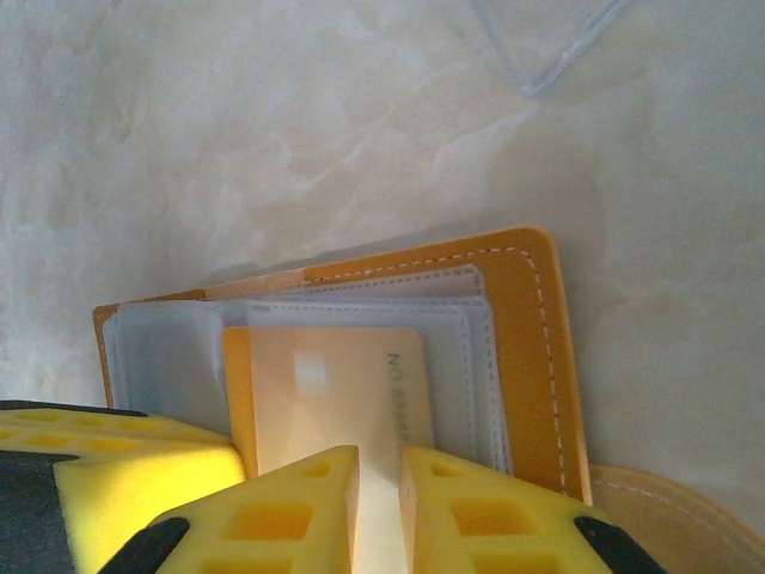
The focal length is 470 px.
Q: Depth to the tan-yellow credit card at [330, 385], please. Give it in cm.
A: 10.1 cm
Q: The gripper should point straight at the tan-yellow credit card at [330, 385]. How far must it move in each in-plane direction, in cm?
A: 1.2 cm left / 1.0 cm up
